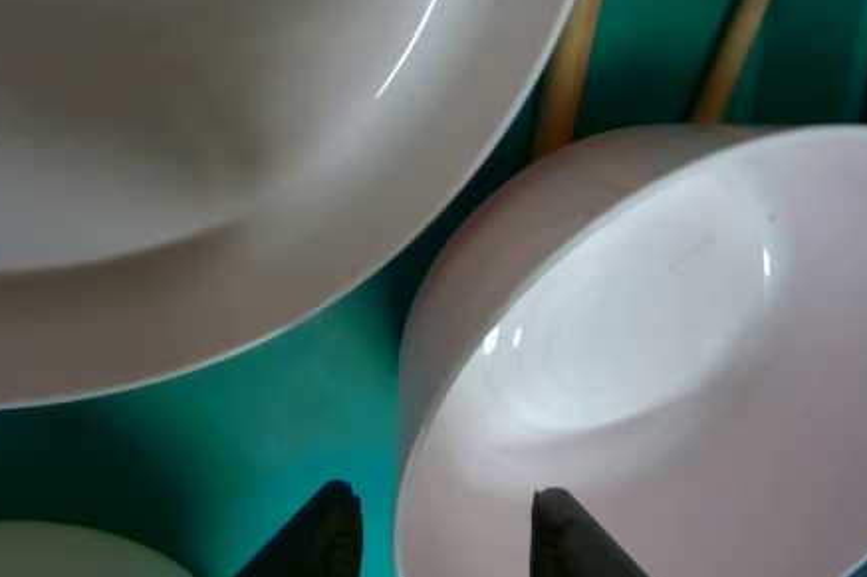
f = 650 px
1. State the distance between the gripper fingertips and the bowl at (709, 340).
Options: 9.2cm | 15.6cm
9.2cm
